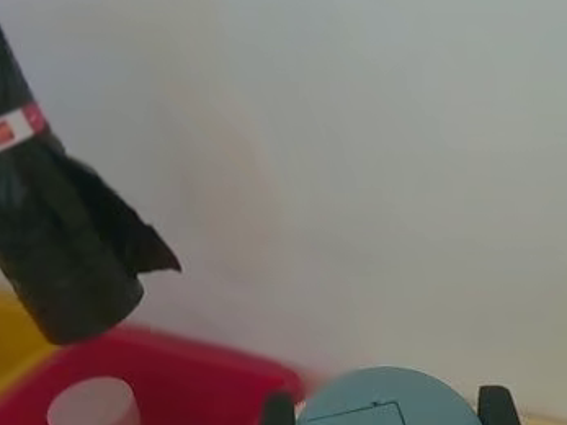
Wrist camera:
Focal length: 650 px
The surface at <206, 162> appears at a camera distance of 15.7 inches.
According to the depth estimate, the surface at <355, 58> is 12.8 inches from the camera.
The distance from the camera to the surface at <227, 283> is 17.1 inches.
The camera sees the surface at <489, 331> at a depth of 13.8 inches.
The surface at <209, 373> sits 17.5 inches from the camera.
